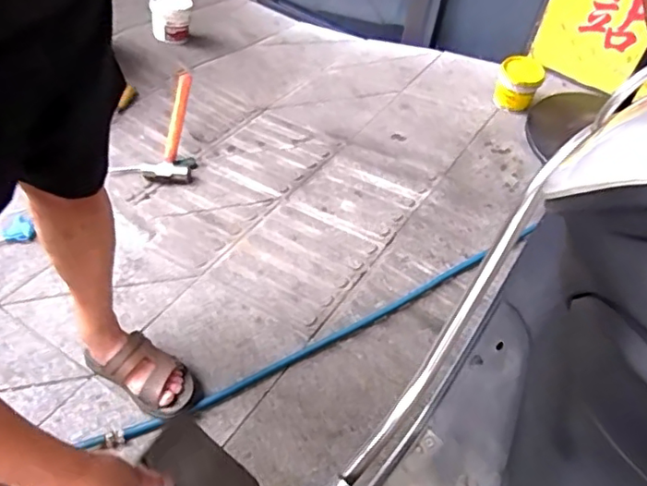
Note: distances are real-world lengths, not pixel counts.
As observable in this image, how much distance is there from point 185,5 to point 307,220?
92.4 cm

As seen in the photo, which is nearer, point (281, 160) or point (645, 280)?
point (645, 280)

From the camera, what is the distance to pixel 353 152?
1.536 meters

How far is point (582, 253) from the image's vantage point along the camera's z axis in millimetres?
315

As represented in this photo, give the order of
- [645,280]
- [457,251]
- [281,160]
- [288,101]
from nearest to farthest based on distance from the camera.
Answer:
[645,280] < [457,251] < [281,160] < [288,101]

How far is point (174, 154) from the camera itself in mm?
1500

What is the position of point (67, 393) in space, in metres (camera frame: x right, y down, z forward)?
(-0.465, 0.273, 1.075)

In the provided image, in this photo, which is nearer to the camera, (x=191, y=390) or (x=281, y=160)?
(x=191, y=390)

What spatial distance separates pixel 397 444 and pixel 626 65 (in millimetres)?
1352

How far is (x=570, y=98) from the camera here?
160.9 cm

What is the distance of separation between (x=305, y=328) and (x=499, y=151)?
742 mm

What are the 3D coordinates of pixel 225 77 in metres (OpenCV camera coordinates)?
(-0.292, -0.497, 1.742)

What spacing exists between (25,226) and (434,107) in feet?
3.595

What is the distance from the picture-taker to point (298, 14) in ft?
7.081

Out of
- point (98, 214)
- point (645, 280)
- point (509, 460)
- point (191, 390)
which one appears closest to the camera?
point (645, 280)

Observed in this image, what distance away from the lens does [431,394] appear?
67.0 cm

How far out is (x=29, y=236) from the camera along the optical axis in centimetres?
132.7

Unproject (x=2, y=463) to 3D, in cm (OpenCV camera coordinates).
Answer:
(-23.7, 16.3, 43.9)

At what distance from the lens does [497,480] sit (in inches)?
24.83

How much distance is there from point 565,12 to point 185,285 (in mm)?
1265

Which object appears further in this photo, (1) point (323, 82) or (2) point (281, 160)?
(1) point (323, 82)

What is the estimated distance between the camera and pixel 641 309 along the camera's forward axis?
0.900 feet

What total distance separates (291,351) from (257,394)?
0.108 meters
